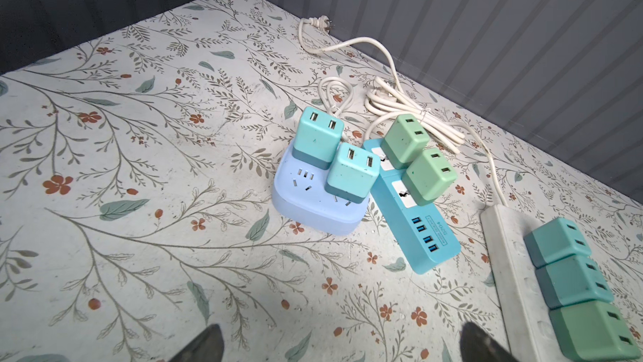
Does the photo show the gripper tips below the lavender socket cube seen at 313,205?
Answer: yes
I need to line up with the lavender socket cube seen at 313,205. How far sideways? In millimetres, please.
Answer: left: 24 mm
